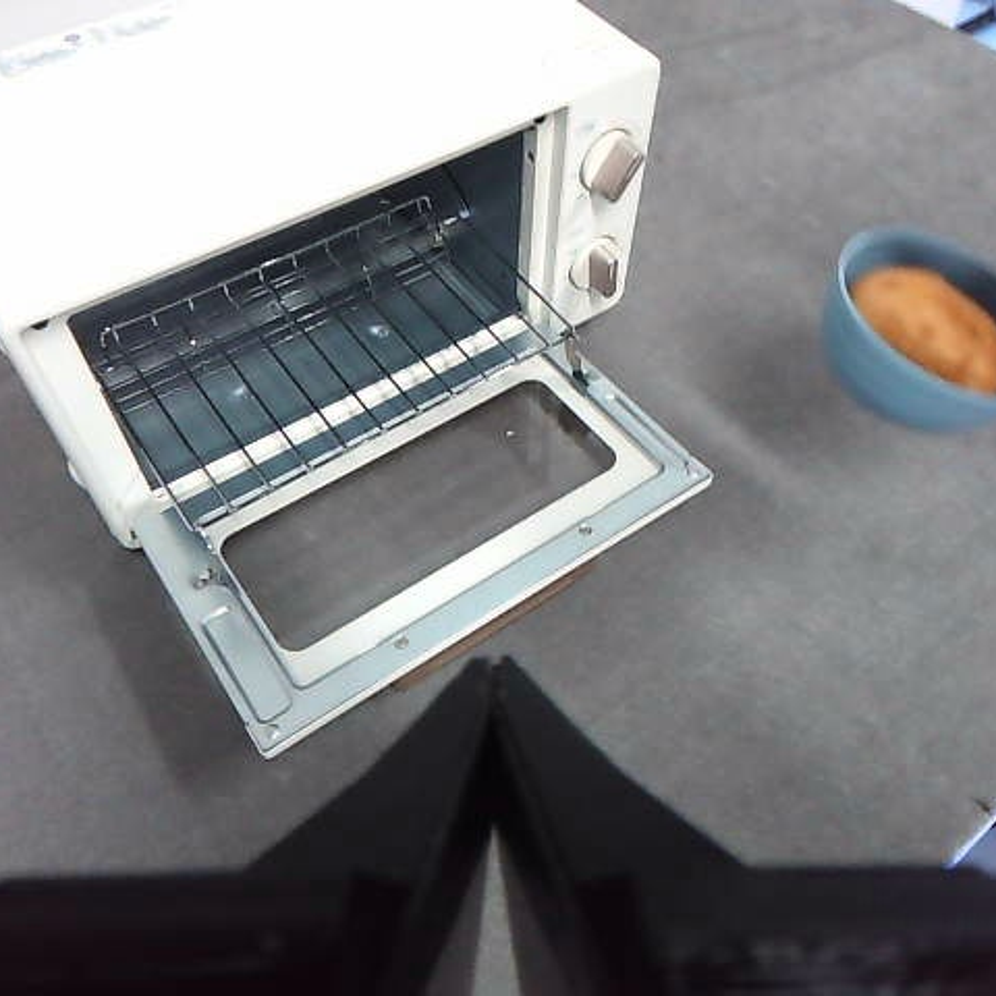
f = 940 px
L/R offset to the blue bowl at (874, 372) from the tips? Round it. 20 cm right, approximately.
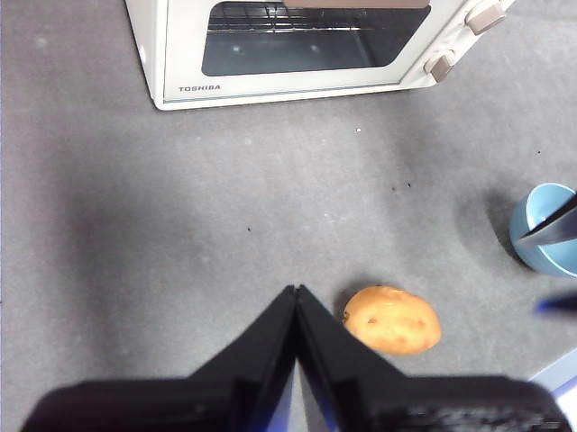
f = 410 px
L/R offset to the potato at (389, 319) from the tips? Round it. 9 cm right, approximately.
